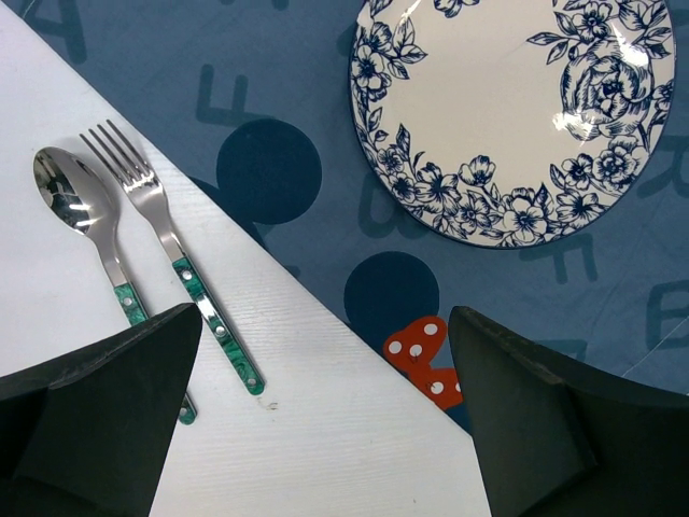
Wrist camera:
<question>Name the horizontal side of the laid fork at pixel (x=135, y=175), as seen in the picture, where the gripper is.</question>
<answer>right</answer>
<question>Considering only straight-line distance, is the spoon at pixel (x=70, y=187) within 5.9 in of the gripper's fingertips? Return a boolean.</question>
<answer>false</answer>
